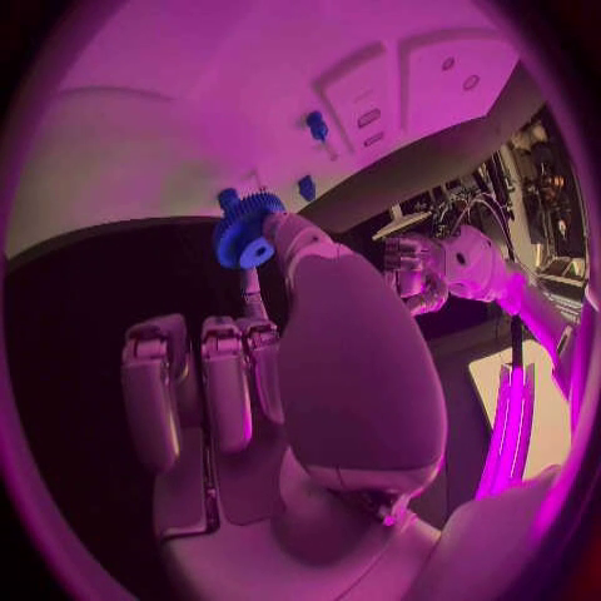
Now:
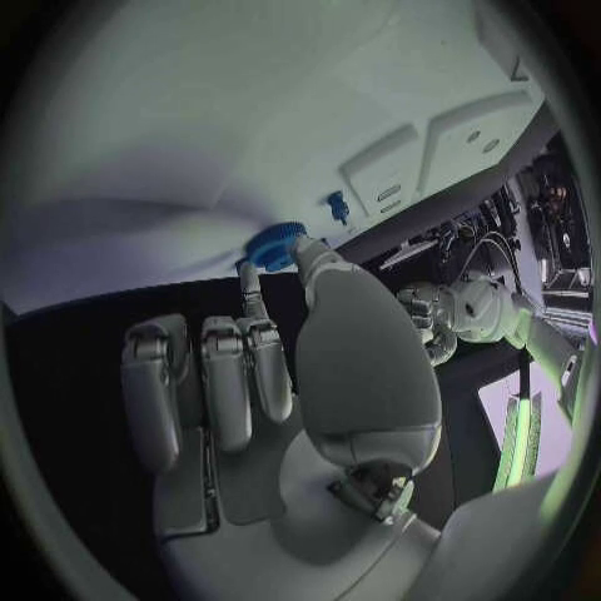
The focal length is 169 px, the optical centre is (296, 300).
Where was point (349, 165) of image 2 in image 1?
[324, 79]
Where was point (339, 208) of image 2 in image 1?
[319, 128]
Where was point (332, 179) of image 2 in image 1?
[307, 95]
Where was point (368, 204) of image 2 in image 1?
[349, 130]
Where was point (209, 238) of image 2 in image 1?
[190, 157]
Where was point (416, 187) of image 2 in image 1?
[398, 124]
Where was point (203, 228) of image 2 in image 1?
[184, 142]
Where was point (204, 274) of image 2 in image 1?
[187, 210]
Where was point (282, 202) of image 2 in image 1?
[260, 117]
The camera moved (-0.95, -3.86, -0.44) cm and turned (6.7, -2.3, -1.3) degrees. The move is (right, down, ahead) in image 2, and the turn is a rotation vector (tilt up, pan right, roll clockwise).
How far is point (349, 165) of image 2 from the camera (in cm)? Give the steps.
Match in image 1: (324, 79)
Lens distortion: too large to triangulate
Estimated depth ≈ 9.1 cm
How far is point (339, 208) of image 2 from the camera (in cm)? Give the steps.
Match in image 1: (319, 128)
Lens distortion: too large to triangulate
Estimated depth ≈ 12.0 cm
